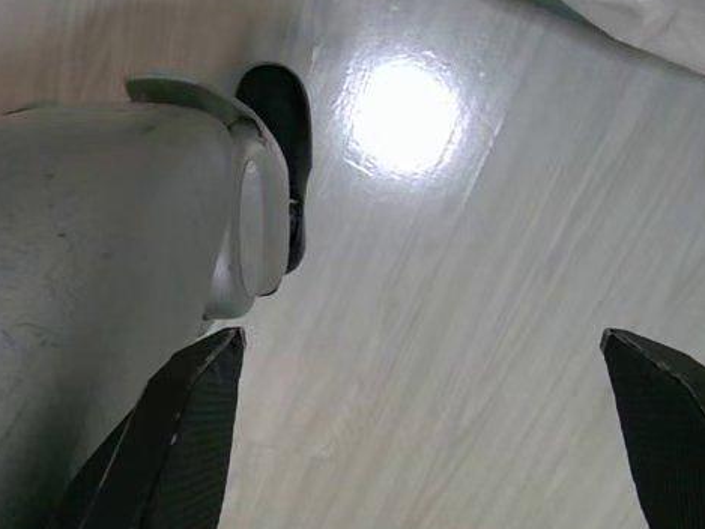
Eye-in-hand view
The nearer to the camera, of the spot at pixel (x=26, y=84) and the spot at pixel (x=81, y=310), is the spot at pixel (x=81, y=310).
The nearer to the camera, of the spot at pixel (x=627, y=269) and the spot at pixel (x=65, y=251), is the spot at pixel (x=65, y=251).
The nearer to the camera, of the spot at pixel (x=687, y=123) and the spot at pixel (x=111, y=442), is the spot at pixel (x=111, y=442).
Along the camera's viewing axis, the spot at pixel (x=671, y=424) is 8.7 centimetres out.
